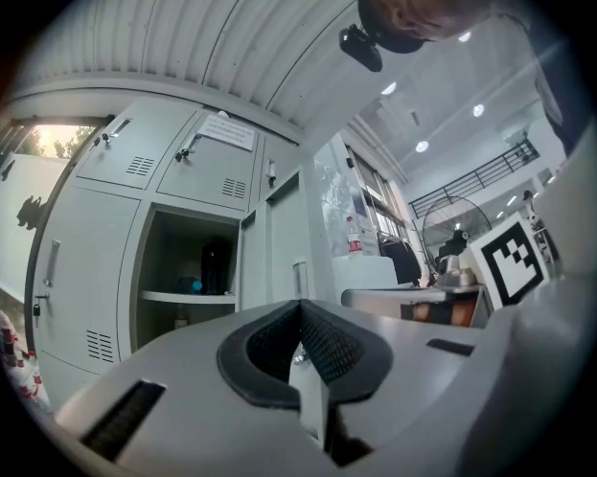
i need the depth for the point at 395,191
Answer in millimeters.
4885 mm
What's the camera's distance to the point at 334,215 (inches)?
29.1 in
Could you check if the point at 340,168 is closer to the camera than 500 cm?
yes
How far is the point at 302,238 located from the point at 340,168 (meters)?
2.147 m
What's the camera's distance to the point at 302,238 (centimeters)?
20.6 cm
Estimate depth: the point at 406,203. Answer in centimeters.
493.9 cm
